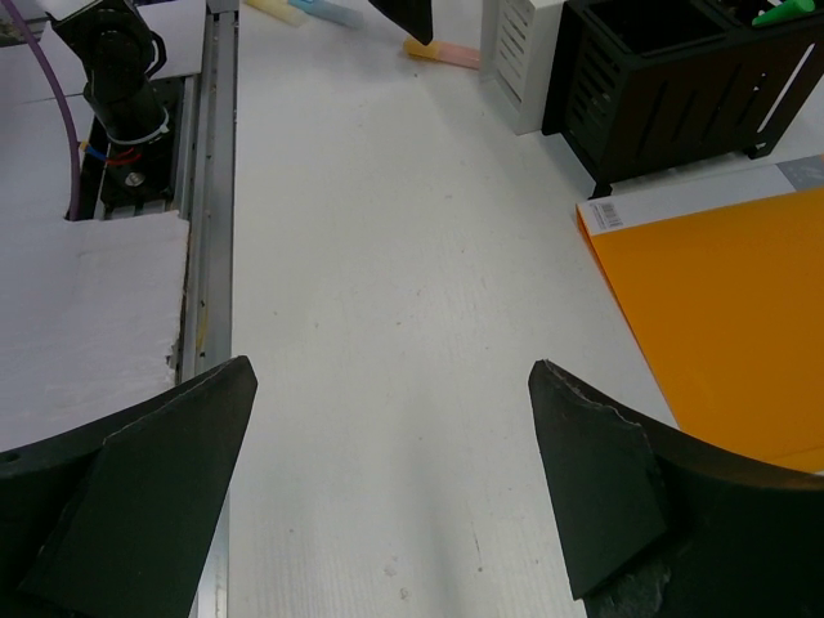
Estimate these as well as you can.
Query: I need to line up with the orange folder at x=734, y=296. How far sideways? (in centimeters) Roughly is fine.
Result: right by 26 cm
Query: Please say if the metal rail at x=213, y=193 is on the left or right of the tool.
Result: left
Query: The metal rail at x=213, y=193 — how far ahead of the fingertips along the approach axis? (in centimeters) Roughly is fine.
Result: 33 cm
